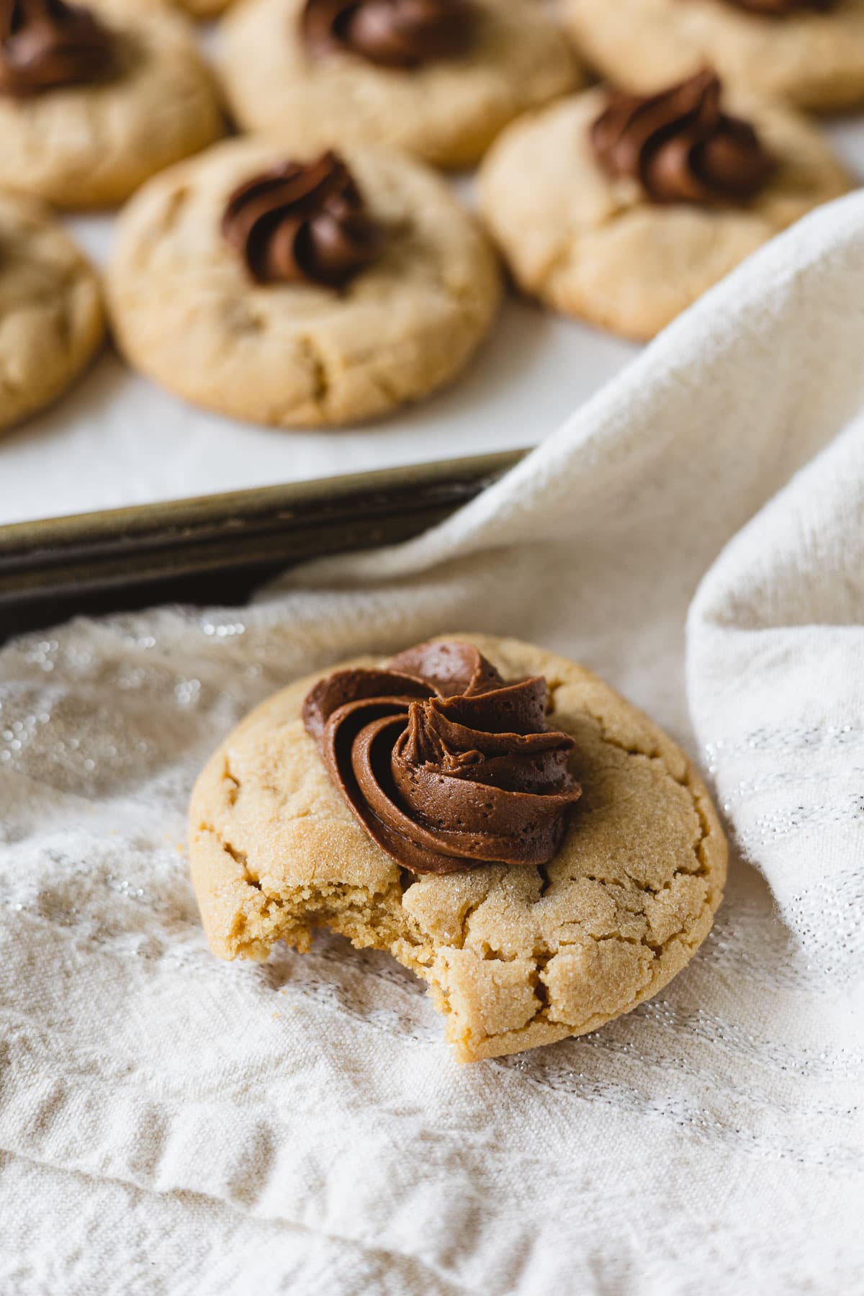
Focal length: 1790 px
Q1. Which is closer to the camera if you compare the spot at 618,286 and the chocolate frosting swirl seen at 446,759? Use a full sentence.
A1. Comparing how far the spot at 618,286 and the chocolate frosting swirl seen at 446,759 are from the camera, the nearer is the chocolate frosting swirl seen at 446,759.

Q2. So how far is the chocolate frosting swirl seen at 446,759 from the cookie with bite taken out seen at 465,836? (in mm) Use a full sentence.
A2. The distance from the chocolate frosting swirl seen at 446,759 to the cookie with bite taken out seen at 465,836 is 10 millimetres.

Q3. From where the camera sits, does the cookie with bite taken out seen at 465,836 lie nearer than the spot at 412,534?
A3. Yes.

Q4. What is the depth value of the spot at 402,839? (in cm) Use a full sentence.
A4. From where the picture was taken, the spot at 402,839 is about 23 centimetres away.

